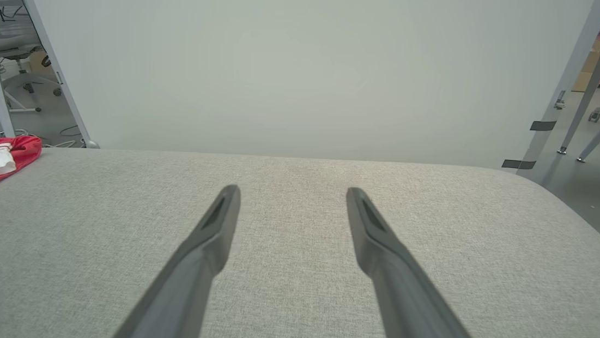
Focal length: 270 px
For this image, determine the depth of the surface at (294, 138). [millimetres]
673 millimetres
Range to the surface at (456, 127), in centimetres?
59.6 centimetres
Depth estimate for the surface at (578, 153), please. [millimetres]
1392 millimetres
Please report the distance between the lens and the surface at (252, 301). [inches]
8.9 inches
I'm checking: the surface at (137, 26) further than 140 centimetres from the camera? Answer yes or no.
No
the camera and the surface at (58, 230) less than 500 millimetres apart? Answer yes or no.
Yes
